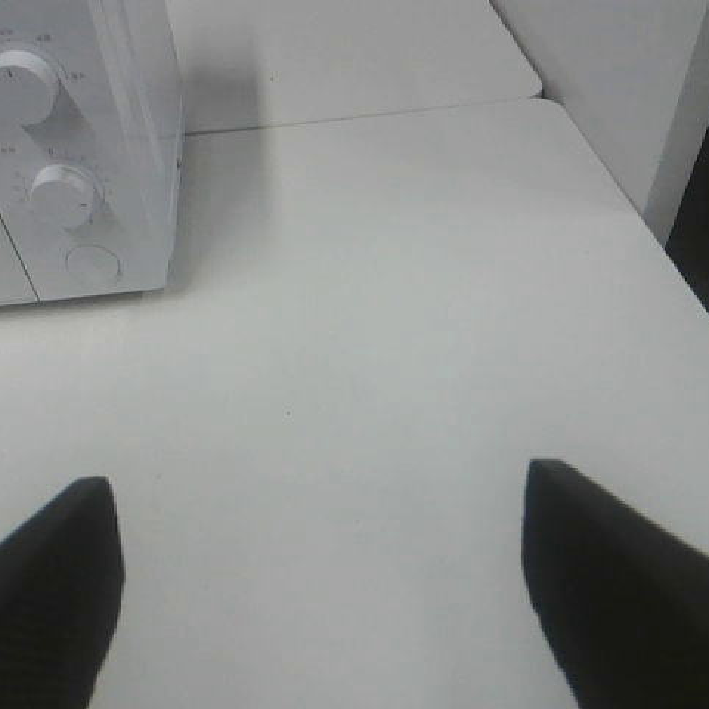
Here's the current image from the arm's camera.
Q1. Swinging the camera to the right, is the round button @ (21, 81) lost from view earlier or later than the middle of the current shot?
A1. Earlier

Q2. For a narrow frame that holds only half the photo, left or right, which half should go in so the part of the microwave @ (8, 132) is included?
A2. Left

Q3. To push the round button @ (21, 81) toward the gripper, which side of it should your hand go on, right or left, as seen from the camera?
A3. Left

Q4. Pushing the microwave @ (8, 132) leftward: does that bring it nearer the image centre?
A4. No

